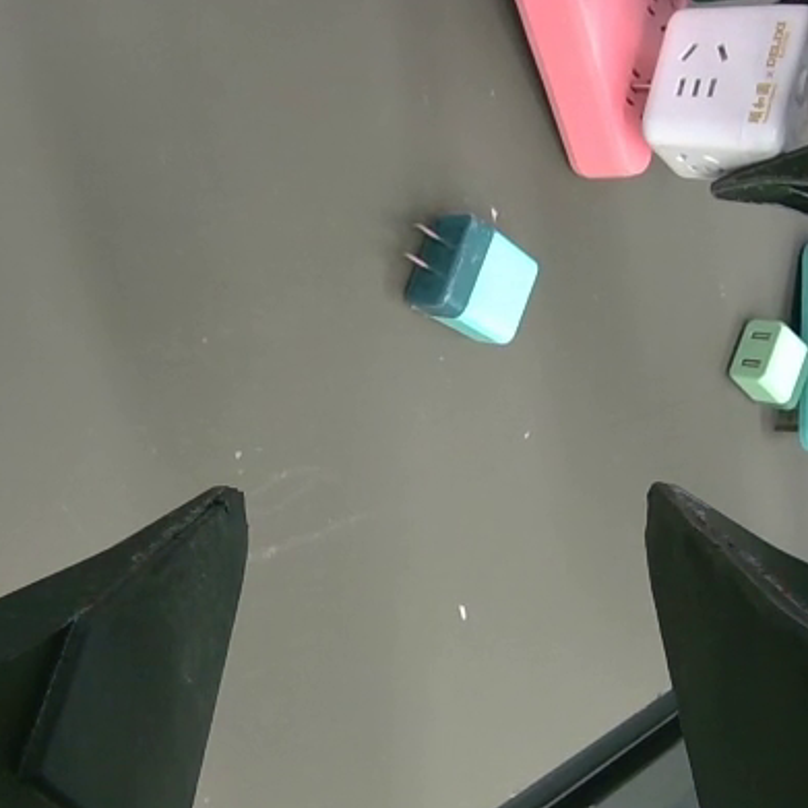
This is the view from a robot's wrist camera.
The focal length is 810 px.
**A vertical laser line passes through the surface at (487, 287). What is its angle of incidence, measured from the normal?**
3 degrees

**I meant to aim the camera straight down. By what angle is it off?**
36 degrees

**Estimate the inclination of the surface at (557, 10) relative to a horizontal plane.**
79 degrees

